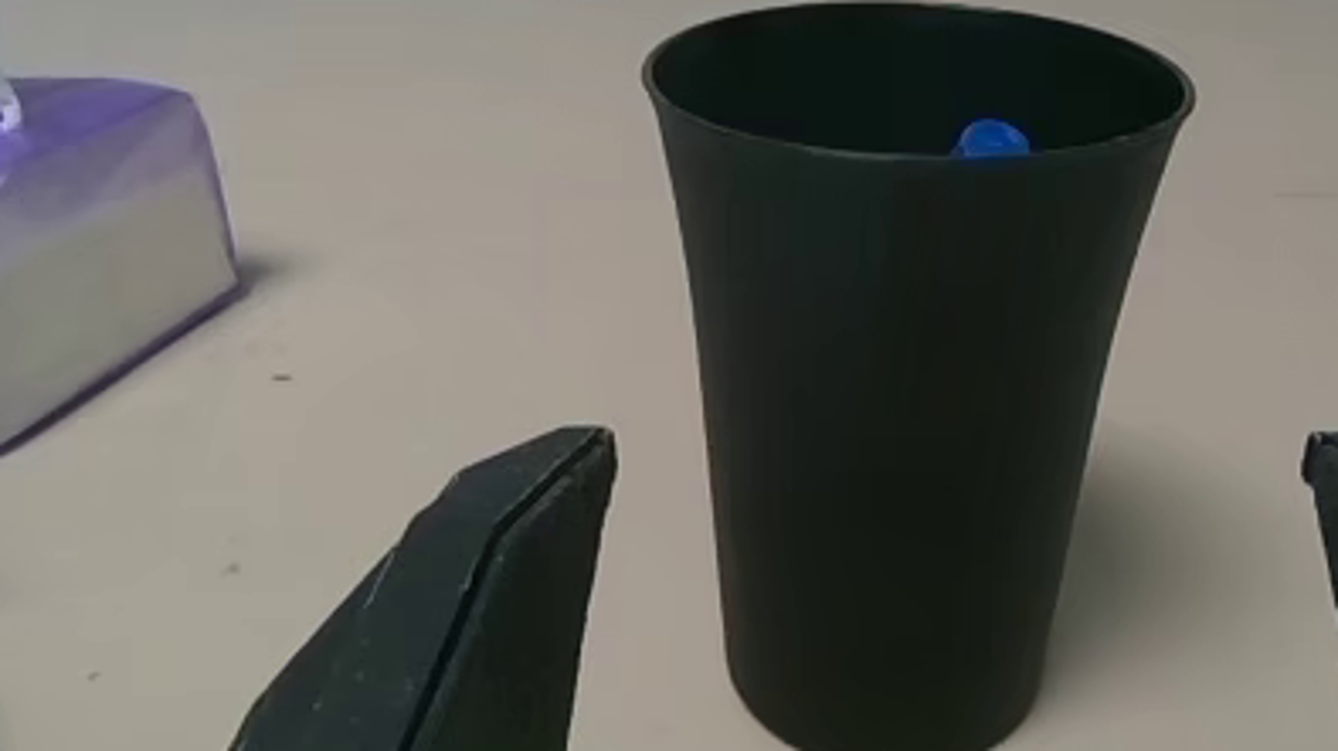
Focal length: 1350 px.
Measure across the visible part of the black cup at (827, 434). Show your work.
Physical size ≈ 13.1 cm
Edges: (754, 714), (940, 4)
Size in the image = sqrt((940 - 754)^2 + (714 - 4)^2) = 734 px
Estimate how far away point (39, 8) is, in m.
0.682
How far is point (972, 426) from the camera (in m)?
0.196
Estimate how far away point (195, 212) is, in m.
0.370
